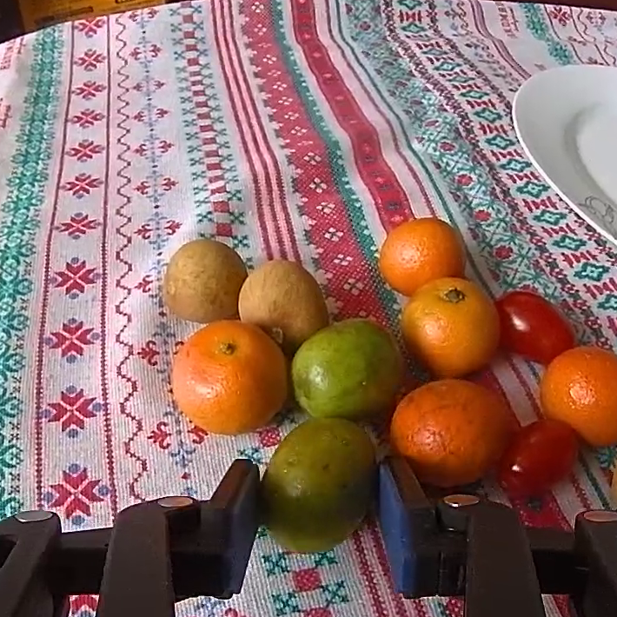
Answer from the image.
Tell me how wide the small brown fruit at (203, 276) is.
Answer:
I'd put it at 0.025 m.
